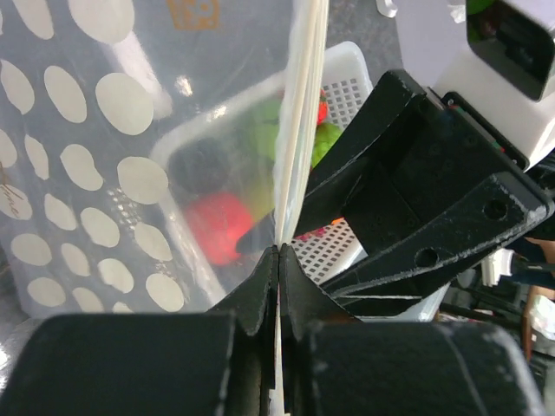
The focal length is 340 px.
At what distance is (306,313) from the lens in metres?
0.080

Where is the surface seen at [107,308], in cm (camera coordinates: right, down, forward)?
(-13.6, 7.6, 26.1)

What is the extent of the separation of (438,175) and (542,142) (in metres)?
0.043

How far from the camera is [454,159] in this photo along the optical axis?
153mm

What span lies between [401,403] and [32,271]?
0.333 metres

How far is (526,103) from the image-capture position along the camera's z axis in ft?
0.463

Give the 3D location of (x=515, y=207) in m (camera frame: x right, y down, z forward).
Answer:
(0.085, -0.001, 0.123)

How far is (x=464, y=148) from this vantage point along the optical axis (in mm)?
149

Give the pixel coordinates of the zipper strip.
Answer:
[299,130]

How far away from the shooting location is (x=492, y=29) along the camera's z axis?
0.134m

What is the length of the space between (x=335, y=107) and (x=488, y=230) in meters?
0.408

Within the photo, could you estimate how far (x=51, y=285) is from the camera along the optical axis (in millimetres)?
279

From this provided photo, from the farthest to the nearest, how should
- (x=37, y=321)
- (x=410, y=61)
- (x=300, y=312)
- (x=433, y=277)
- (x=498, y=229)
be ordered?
(x=410, y=61) → (x=37, y=321) → (x=433, y=277) → (x=498, y=229) → (x=300, y=312)

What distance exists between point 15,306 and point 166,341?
13.52 inches

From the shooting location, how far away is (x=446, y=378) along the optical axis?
0.100 ft

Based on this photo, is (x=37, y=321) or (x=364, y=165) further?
(x=37, y=321)

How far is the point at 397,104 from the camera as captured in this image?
0.158m

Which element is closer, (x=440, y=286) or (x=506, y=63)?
(x=506, y=63)
